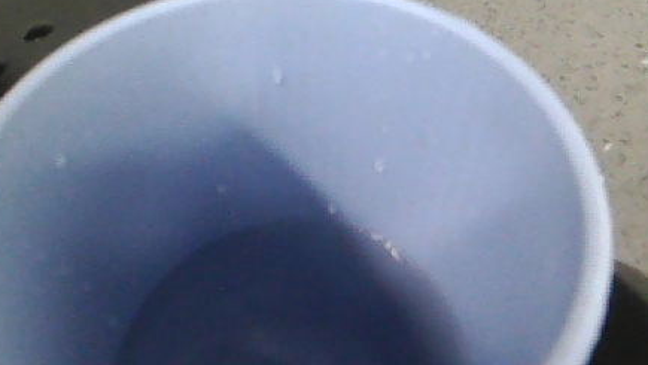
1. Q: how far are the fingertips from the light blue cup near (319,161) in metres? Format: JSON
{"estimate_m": 0.033}
